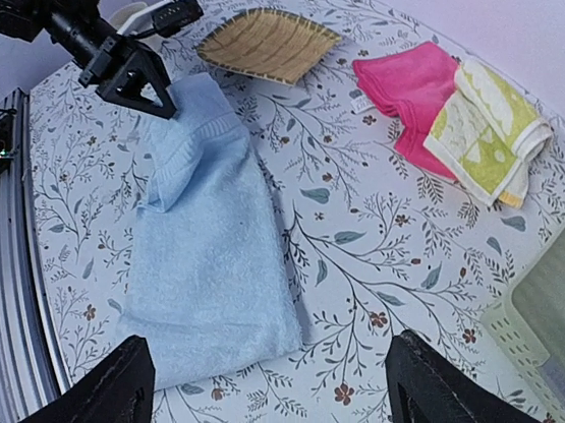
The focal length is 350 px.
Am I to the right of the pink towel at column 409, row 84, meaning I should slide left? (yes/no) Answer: No
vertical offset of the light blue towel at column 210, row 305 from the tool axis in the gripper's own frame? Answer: It's 6.7 inches down.
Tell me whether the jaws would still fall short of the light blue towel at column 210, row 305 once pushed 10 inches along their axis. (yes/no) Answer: No
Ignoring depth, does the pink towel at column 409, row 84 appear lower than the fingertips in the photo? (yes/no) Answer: No.
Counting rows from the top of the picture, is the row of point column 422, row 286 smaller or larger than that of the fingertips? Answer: The row number is smaller for point column 422, row 286.
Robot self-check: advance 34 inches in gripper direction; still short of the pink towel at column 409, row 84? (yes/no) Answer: No
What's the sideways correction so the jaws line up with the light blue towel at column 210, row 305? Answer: Something like 2.2 inches to the left.
